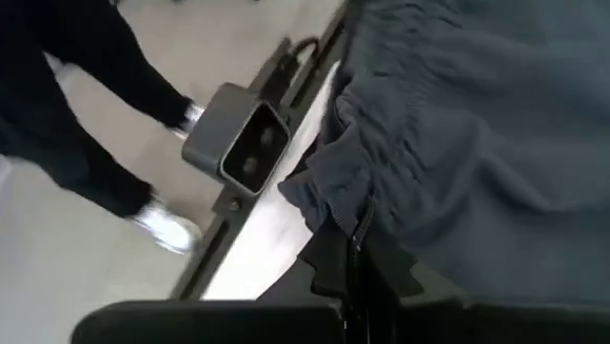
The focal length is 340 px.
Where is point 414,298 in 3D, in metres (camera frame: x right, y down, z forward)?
(0.019, 0.022, 0.058)

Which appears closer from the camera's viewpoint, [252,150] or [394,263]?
[394,263]

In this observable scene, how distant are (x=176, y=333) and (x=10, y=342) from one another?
1638 mm

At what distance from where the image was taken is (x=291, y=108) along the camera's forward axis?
209mm

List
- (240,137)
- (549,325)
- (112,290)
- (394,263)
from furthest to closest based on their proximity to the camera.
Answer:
(112,290) → (240,137) → (394,263) → (549,325)

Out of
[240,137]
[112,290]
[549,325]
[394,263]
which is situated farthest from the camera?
[112,290]

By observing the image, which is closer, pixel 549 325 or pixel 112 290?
pixel 549 325

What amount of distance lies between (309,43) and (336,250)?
0.578ft

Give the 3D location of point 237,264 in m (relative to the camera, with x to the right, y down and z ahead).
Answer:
(-0.038, 0.052, 0.191)

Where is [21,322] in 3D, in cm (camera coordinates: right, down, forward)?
(-99.3, 52.7, 119.9)

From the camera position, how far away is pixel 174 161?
1.162 meters

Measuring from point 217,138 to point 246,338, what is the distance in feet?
0.432

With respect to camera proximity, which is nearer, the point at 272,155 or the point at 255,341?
the point at 255,341

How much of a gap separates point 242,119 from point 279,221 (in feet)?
0.208

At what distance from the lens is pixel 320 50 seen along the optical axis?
0.217 metres

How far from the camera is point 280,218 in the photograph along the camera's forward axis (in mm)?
192

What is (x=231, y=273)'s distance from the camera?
191mm

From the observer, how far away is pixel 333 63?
21.2 centimetres

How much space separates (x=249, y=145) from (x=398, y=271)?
11.6 cm

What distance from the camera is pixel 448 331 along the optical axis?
42 mm

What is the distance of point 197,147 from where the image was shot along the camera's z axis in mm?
158

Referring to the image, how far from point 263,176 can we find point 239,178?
2.0 centimetres

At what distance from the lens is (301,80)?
0.212 meters
